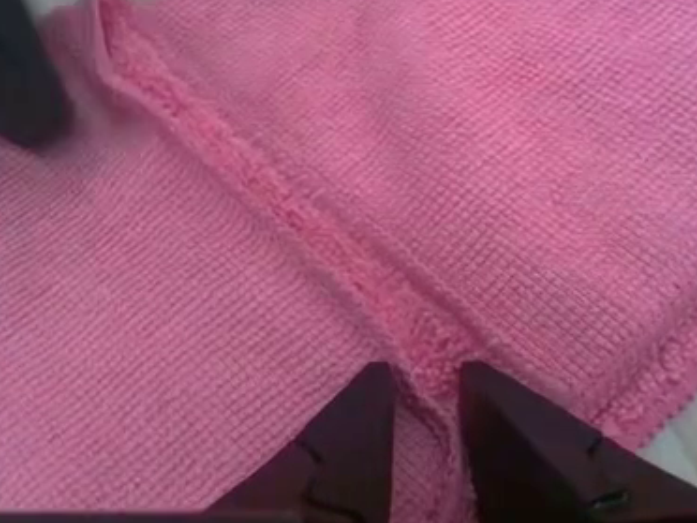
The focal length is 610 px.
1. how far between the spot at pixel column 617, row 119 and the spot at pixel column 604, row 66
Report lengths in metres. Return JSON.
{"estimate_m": 0.013}
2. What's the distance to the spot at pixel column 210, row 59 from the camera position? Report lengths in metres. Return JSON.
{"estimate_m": 0.149}
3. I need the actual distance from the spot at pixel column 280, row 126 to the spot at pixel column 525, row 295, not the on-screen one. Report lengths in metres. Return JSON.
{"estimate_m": 0.067}
